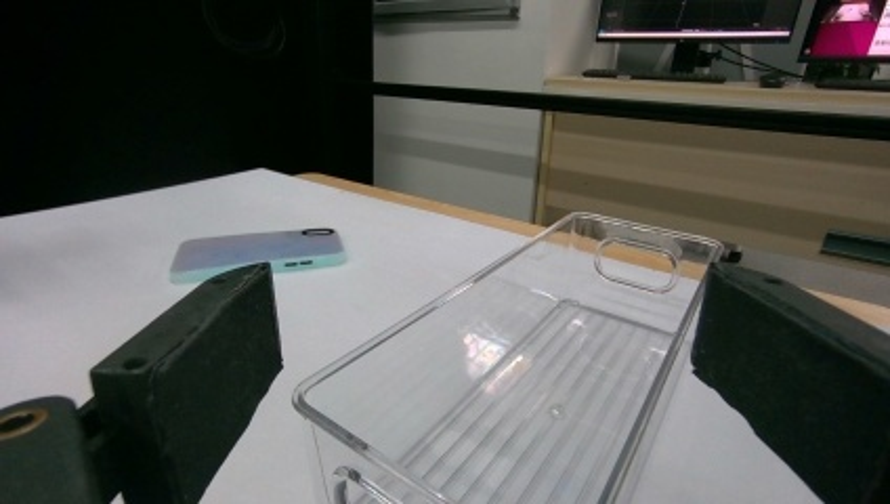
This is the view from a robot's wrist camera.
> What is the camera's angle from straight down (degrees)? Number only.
67
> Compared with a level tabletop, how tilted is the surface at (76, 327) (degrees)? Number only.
0
